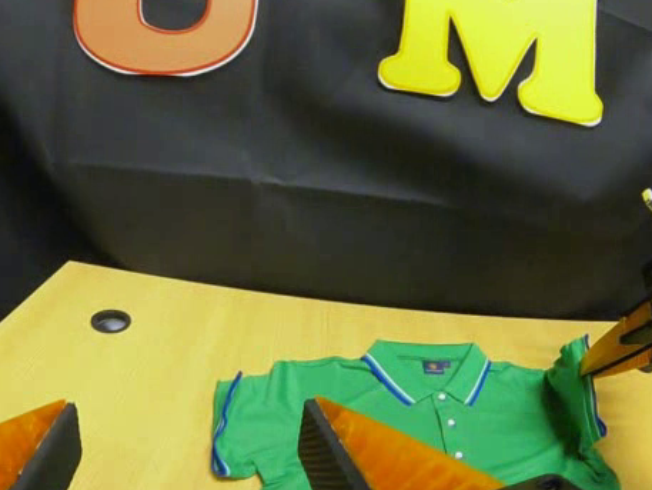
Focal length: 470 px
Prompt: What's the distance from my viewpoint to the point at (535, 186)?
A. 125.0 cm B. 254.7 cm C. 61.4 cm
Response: C.

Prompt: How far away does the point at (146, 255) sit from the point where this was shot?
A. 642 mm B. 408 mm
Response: A.

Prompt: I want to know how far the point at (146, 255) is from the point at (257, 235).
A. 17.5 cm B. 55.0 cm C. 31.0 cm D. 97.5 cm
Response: A.

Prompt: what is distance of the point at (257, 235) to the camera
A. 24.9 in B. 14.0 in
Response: A.

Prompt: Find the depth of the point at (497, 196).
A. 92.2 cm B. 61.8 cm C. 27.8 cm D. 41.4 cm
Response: B.

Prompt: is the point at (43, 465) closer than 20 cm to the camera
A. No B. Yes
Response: B.

